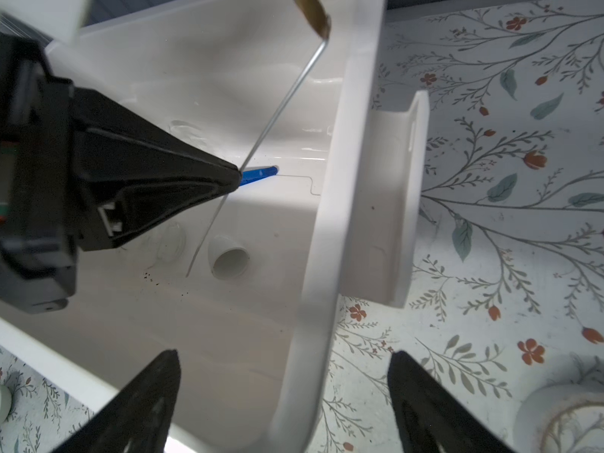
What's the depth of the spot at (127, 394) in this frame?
The spot at (127, 394) sits about 6.7 centimetres away.

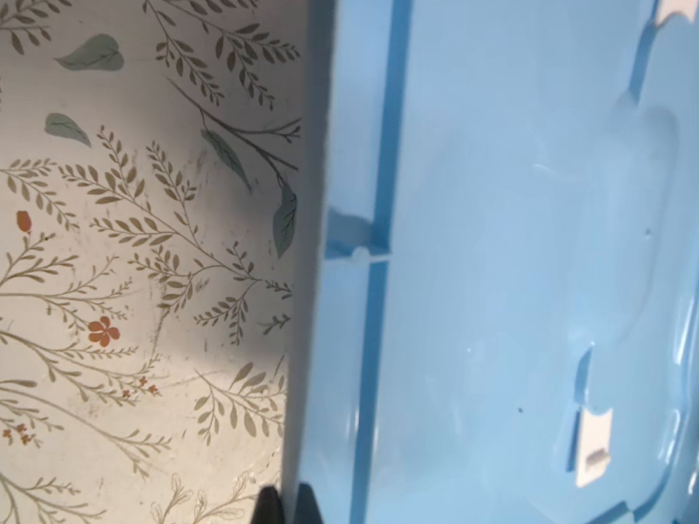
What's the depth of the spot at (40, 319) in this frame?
The spot at (40, 319) sits about 19.1 centimetres away.

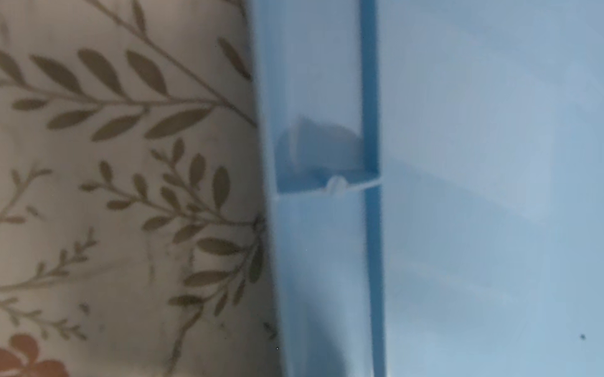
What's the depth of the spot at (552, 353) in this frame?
The spot at (552, 353) sits about 10.7 centimetres away.

